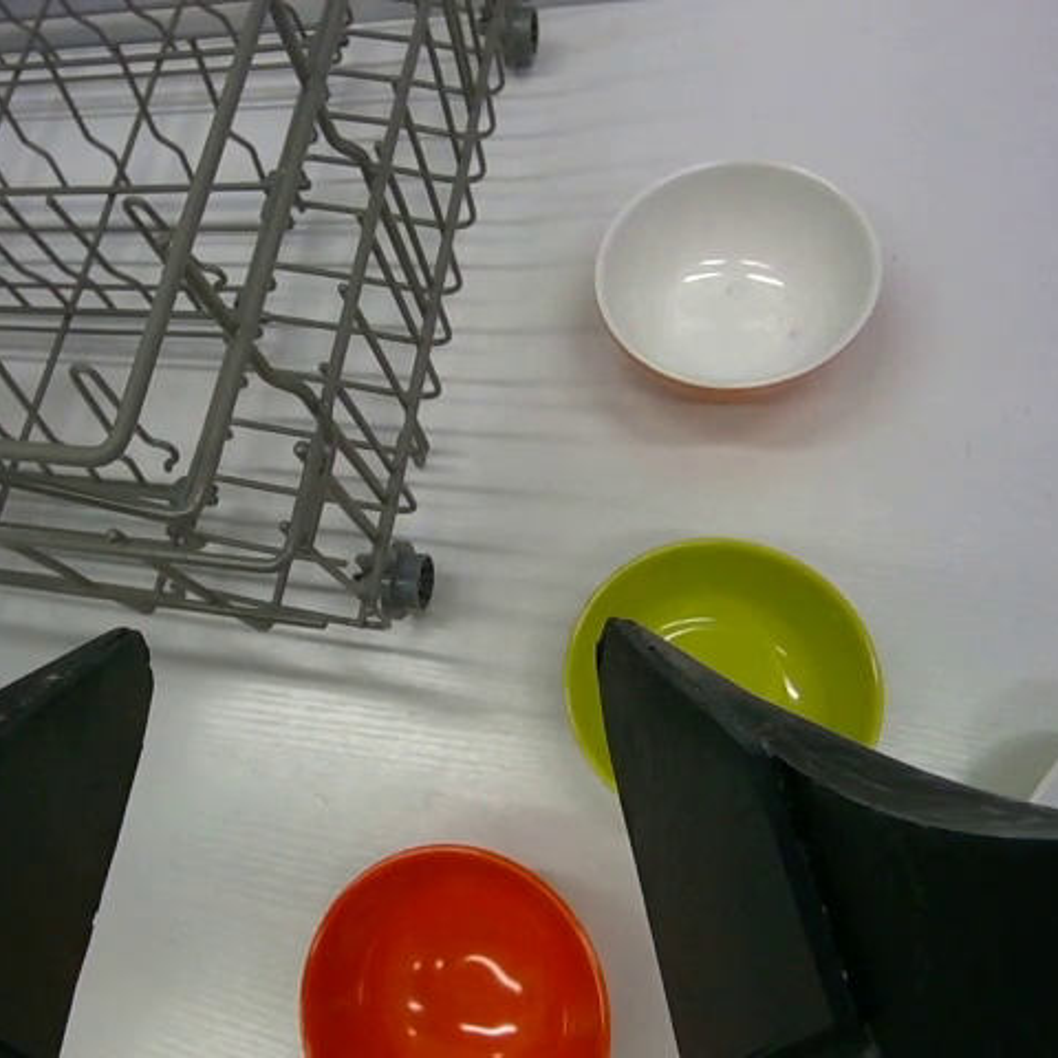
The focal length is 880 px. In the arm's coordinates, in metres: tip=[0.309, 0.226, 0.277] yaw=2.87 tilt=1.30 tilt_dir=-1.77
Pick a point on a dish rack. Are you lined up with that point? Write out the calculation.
Dish rack: at (117, 274)
Going straight down, the gripper lands at: (549, 809)
Gap right in the picture ~ -0.215 m
Gap up in the picture ~ 0.296 m
Picture right, in the arm's axes = (cos(yaw), sin(yaw)) = (cos(2.87), sin(2.87)) = (-0.963, 0.268)
Picture up, in the arm's axes = (-sin(yaw), cos(yaw)) = (-0.268, -0.963)
Move = gap right * picture right + gap up * picture up = -0.215 * (-0.963, 0.268) + 0.296 * (-0.268, -0.963) = (0.128, -0.343) m
New position = tip + move = (0.309, 0.226) + (0.128, -0.343) = (0.437, -0.117) m
Length of the move = sqrt(0.128**2 + (-0.343)**2) = 0.366 m
Lined up (within 0.02 m)? 0.366 >= 0.02, so no
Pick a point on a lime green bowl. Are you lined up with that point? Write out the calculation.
Lime green bowl: at (735, 605)
Going straight down, the gripper lands at: (549, 809)
Gap right in the picture ~ 0.086 m
Gap up in the picture ~ 0.076 m
Picture right, in the arm's axes = (cos(yaw), sin(yaw)) = (cos(2.87), sin(2.87)) = (-0.963, 0.268)
Picture up, in the arm's axes = (-sin(yaw), cos(yaw)) = (-0.268, -0.963)
Move = gap right * picture right + gap up * picture up = 0.086 * (-0.963, 0.268) + 0.076 * (-0.268, -0.963) = (-0.103, -0.050) m
New position = tip + move = (0.309, 0.226) + (-0.103, -0.050) = (0.206, 0.176) m
Length of the move = sqrt((-0.103)**2 + (-0.050)**2) = 0.114 m
Lined up (within 0.02 m)? 0.114 >= 0.02, so no
